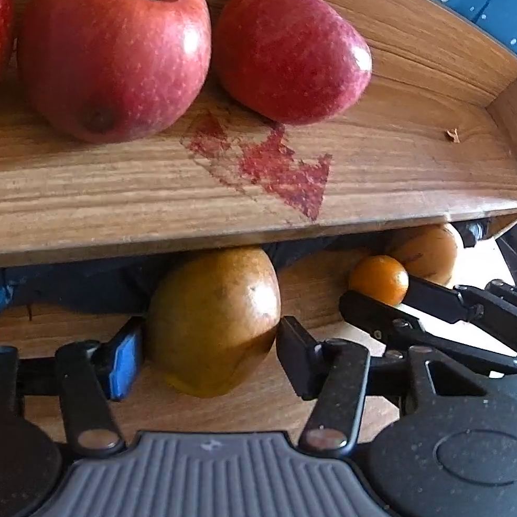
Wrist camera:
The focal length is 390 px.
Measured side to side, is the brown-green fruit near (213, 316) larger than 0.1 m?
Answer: no
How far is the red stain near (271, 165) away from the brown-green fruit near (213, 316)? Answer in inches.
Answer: 2.5 in
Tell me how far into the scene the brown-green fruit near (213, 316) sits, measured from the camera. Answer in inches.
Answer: 5.2 in
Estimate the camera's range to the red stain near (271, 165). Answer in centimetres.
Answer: 15.4 cm
